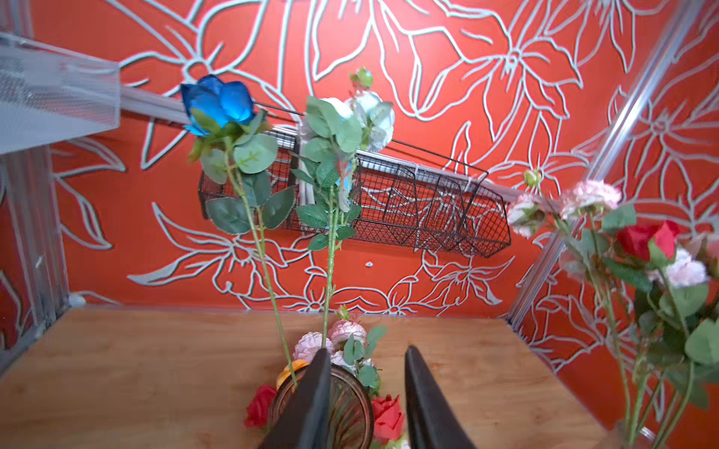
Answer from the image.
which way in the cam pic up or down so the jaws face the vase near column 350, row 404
It's down.
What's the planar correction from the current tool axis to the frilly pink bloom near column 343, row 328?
Shift 4.0 centimeters to the left and 32.8 centimeters down.
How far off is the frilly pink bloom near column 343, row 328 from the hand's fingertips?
The gap is 44.5 centimeters.
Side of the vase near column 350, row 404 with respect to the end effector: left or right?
Left, judging by the image.
